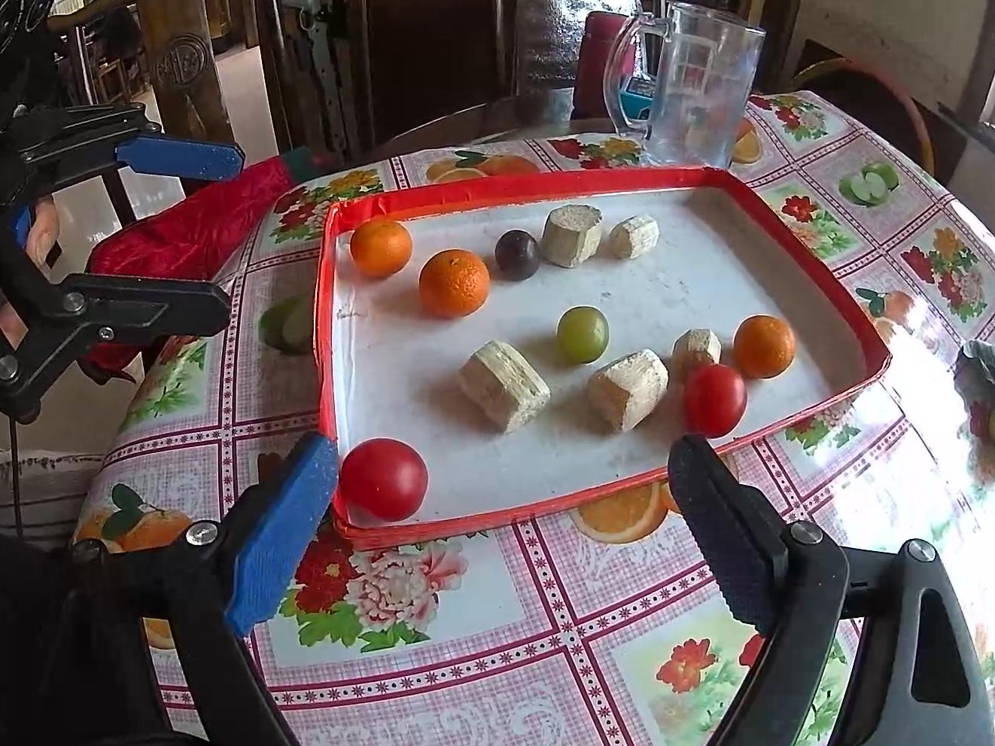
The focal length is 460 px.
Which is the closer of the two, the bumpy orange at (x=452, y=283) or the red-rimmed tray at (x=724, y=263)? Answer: bumpy orange
